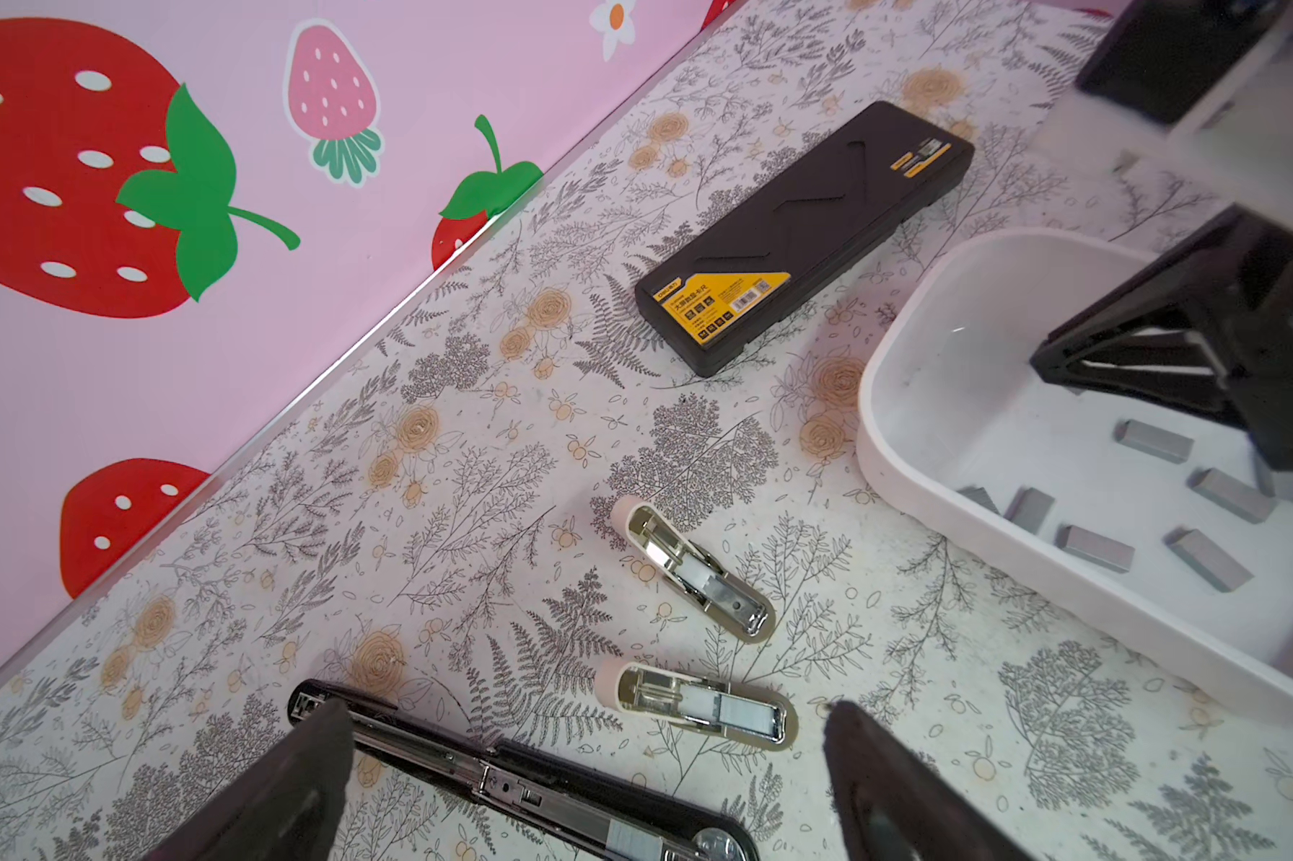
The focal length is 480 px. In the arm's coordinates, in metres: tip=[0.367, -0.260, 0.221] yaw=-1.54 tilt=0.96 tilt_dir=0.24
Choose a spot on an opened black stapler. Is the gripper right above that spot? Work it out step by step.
Opened black stapler: at (519, 786)
Where the gripper would land: (687, 716)
Error right in the image ≈ -0.092 m
Error up in the image ≈ -0.031 m
Image right, in the arm's axes = (cos(yaw), sin(yaw)) = (cos(-1.54), sin(-1.54)) = (0.031, -1.000)
Image up, in the arm's axes = (-sin(yaw), cos(yaw)) = (1.000, 0.031)
Move = error right × image right + error up × image up = -0.092 × (0.031, -1.000) + (-0.031) × (1.000, 0.031) = (-0.034, 0.091) m
Goal = tip + move = (0.367, -0.260) + (-0.034, 0.091) = (0.333, -0.169) m
Distance to move = √((-0.034)² + 0.091²) = 0.097 m
Lined up (within 0.02 m)? 0.097 ≥ 0.02, so no
